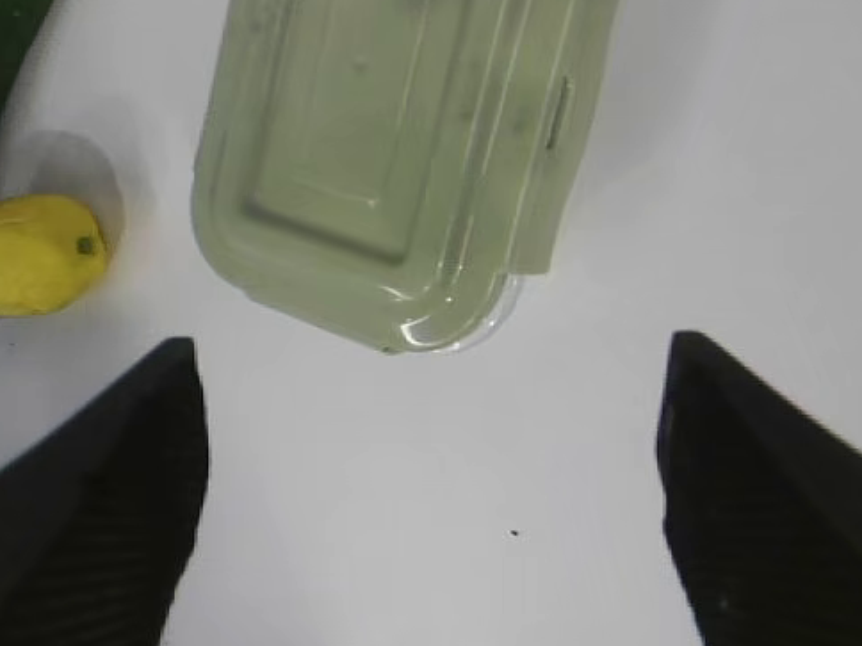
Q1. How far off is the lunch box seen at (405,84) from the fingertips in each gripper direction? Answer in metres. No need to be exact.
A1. Left: 0.00 m; up: 0.01 m; forward: 0.11 m.

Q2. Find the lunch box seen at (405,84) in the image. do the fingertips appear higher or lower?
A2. Lower.

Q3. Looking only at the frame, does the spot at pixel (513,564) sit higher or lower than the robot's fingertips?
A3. Lower.

